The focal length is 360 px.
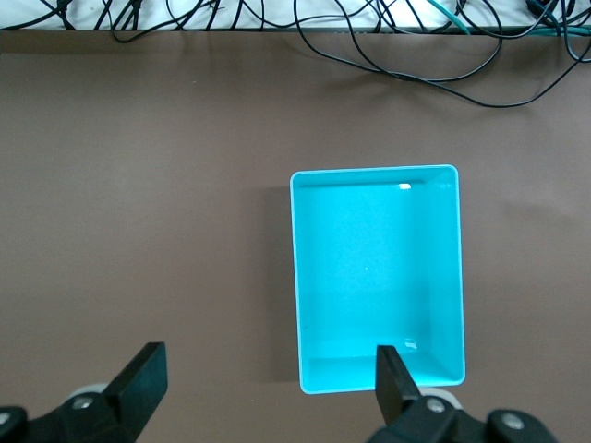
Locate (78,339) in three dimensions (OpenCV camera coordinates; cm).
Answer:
(-37.5, 19.9, 60.4)

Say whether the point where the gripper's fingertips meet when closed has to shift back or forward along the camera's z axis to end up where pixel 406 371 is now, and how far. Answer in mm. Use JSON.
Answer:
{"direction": "back", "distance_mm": 38}

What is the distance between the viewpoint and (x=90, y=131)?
1.980ft

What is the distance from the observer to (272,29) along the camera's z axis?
0.61m

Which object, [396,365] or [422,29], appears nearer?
[396,365]

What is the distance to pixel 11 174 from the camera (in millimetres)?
601

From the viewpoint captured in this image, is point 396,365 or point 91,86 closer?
point 396,365

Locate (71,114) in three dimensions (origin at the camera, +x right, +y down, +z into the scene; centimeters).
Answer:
(-38.5, -18.4, 60.3)

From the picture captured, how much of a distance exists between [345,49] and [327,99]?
9.2 cm

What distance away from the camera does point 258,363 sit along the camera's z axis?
1.996ft

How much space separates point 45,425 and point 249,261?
50.7 centimetres

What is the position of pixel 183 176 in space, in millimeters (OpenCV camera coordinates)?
(-194, -79, 606)

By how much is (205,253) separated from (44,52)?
0.44 m

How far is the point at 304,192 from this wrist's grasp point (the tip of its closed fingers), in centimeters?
45.7

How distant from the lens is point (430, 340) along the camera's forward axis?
2.007 ft

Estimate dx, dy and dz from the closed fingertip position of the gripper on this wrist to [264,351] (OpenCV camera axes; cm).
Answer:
(-4.6, 15.9, 44.5)

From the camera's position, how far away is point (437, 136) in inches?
24.12

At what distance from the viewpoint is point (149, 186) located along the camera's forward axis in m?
0.61

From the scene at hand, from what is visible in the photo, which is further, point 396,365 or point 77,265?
point 77,265

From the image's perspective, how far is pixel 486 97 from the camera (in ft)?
2.01

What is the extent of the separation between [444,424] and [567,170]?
0.69 m

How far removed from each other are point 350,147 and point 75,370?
605 mm

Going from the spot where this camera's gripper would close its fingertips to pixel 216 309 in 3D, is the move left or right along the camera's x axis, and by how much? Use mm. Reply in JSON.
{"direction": "left", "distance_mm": 127}

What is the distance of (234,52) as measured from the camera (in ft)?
1.99

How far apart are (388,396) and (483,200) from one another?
0.57m
